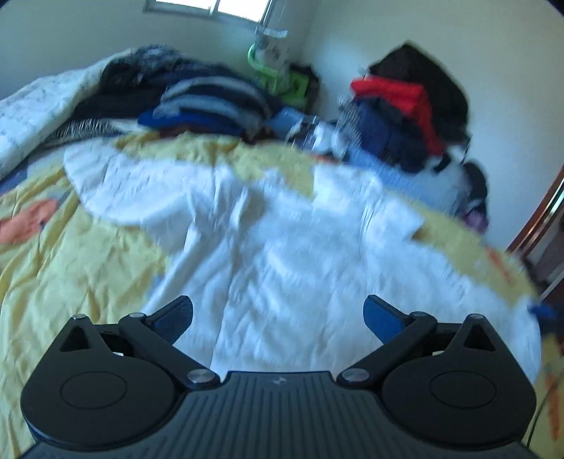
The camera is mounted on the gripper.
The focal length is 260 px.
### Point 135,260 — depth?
about 27.1 cm

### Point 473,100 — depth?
about 142.7 cm

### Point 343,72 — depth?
about 207.9 cm

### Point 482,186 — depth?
about 152.1 cm

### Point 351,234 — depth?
about 41.6 cm

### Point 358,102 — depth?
about 146.4 cm

